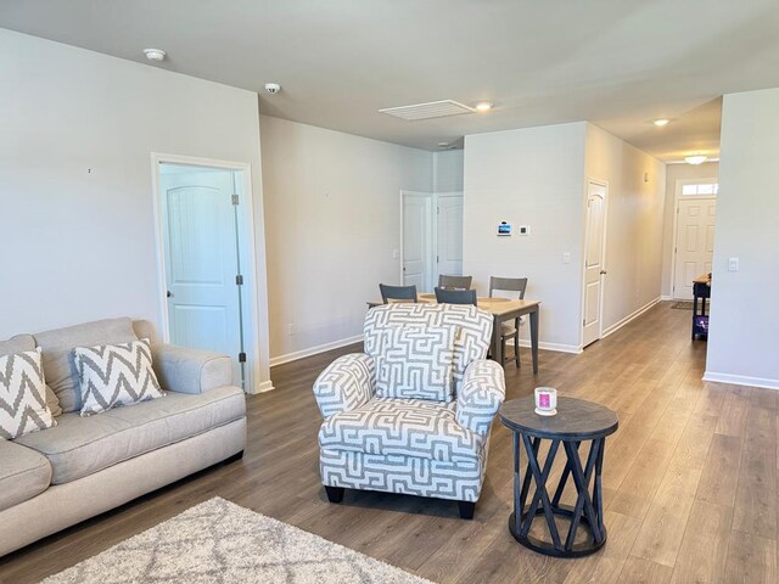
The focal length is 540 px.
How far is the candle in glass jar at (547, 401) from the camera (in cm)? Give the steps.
Opposite edges: (545, 387), (545, 416)
True size ≈ 13.4 cm
Apparent size = 416 - 387 = 29 px
Depth = focal length × true size / apparent size = 540 × 13.4 / 29 = 249.5 cm
